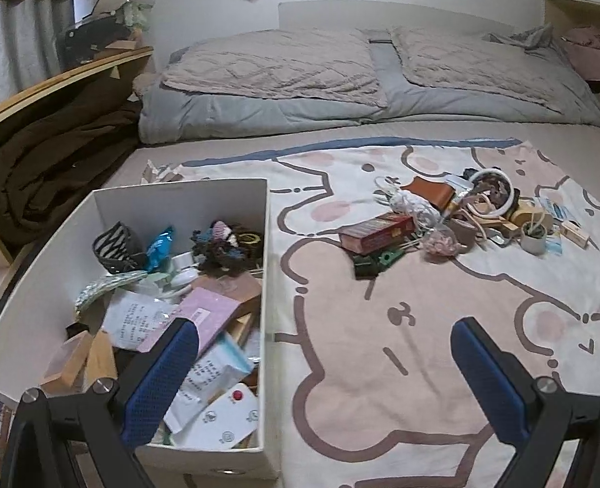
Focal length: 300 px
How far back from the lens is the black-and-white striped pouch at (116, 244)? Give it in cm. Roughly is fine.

33 centimetres from the camera.

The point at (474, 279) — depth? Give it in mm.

That's 336 millimetres.

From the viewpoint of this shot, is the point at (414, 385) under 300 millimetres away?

yes

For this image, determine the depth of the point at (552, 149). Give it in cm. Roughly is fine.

The depth is 64 centimetres.

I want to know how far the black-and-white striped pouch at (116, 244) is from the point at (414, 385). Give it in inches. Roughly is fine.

The distance is about 15 inches.

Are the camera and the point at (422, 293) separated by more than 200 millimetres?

yes

